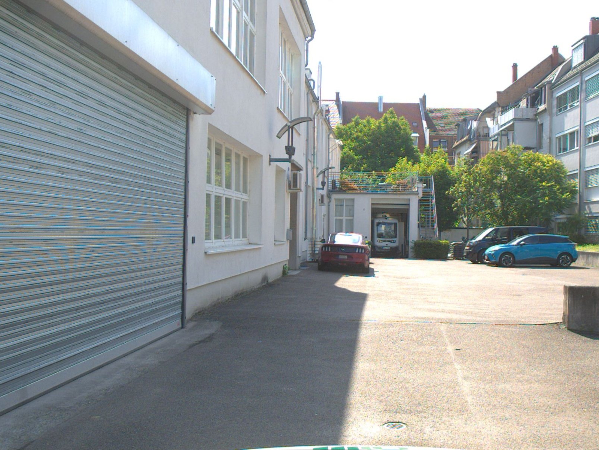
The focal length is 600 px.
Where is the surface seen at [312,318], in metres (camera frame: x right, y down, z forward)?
(0.20, 1.44, 9.71)

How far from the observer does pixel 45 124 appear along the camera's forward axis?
216 inches

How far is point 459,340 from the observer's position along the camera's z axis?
810 centimetres

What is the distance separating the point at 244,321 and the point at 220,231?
3593mm

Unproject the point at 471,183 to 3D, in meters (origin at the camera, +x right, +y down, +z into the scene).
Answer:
(12.46, -2.83, 43.36)

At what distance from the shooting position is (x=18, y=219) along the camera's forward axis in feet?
16.6

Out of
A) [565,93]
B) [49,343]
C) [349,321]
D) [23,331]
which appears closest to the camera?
[23,331]

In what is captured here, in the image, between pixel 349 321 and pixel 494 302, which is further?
pixel 494 302

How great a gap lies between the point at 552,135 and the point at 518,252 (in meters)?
23.6

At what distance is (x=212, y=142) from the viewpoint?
1191 centimetres

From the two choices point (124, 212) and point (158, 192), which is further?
point (158, 192)

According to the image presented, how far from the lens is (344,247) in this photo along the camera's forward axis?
21.4 meters

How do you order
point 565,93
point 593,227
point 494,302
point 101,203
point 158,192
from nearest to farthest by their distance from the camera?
1. point 101,203
2. point 158,192
3. point 494,302
4. point 593,227
5. point 565,93

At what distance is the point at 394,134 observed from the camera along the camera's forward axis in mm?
68988

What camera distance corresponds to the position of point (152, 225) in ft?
26.3

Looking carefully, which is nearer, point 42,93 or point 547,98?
point 42,93

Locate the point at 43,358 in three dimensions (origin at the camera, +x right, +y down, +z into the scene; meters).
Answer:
(-2.28, 1.14, 5.52)

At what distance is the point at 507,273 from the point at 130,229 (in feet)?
59.2

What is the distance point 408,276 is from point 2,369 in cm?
1692

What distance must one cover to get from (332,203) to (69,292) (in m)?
33.0

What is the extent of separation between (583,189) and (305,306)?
37.1 m

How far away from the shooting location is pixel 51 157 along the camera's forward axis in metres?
5.47

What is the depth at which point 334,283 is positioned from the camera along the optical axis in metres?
16.2
